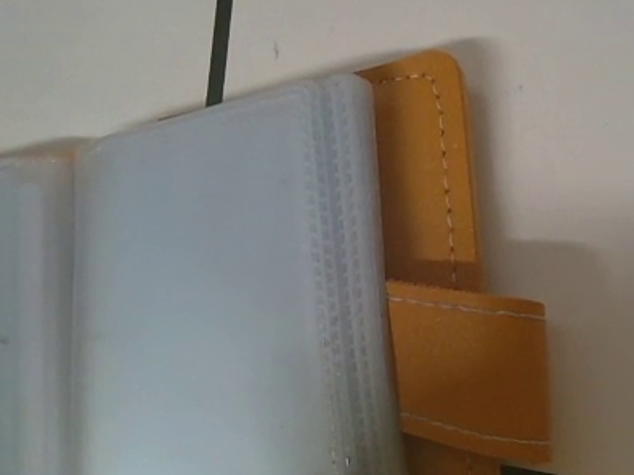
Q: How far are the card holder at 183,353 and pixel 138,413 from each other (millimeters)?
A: ~15 mm
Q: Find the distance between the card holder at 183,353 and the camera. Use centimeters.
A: ~10.6 cm
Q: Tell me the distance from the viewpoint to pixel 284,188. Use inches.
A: ~3.9 in
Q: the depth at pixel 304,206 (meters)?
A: ~0.097 m
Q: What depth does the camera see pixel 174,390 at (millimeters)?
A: ~107 mm
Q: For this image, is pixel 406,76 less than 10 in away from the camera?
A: Yes
